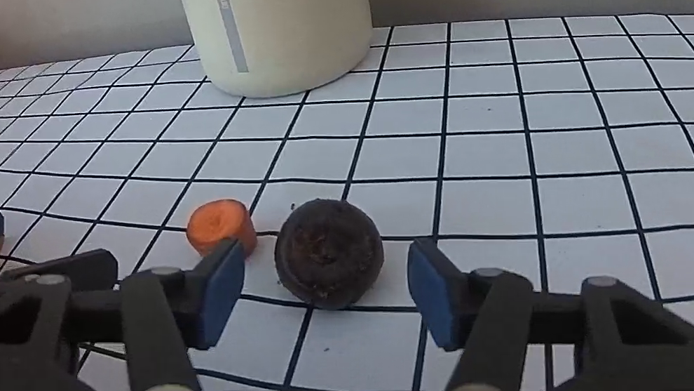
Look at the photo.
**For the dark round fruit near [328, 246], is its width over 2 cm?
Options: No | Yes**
Yes

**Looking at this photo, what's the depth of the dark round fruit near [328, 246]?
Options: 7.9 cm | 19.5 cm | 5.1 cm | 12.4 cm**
19.5 cm

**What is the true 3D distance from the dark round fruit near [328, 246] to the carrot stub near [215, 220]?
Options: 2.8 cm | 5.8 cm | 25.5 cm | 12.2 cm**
5.8 cm

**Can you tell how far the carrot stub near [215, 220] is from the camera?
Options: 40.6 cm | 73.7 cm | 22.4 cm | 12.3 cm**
22.4 cm

